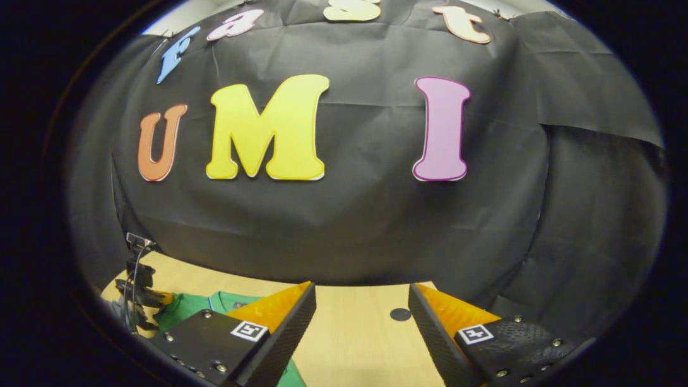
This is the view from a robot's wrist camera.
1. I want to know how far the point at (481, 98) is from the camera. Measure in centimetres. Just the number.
42.2
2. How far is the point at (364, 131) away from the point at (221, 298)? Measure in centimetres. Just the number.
62.8
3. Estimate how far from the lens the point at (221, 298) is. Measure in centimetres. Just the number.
40.8
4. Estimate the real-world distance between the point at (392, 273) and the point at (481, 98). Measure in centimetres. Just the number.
64.3
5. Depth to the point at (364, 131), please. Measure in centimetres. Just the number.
46.2
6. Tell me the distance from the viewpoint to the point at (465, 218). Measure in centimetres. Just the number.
48.3
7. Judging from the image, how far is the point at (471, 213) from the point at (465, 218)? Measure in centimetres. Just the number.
2.6
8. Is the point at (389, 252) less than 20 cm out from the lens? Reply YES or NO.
NO.
